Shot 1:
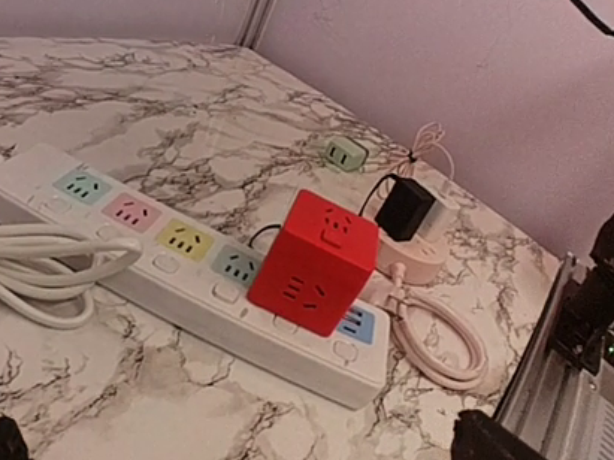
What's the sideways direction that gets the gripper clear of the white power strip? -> right
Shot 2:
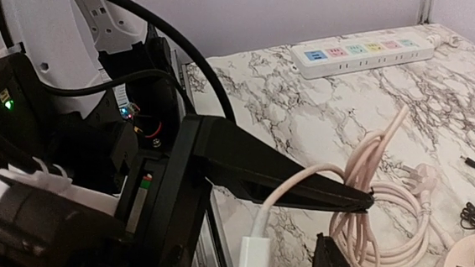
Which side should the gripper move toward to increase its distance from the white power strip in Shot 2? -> left
